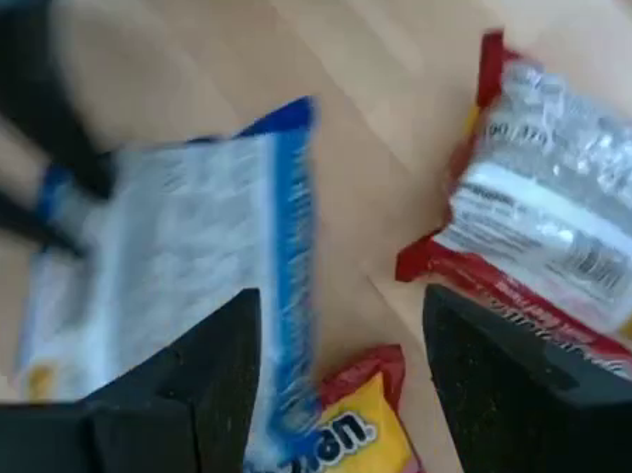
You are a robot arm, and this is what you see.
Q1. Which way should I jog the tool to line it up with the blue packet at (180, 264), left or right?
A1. left

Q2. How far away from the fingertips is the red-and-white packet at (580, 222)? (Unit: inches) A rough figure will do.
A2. 4 inches

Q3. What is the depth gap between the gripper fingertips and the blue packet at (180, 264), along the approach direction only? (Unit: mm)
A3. 78 millimeters

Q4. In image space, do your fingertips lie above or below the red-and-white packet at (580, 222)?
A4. below

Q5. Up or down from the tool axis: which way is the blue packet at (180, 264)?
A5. down

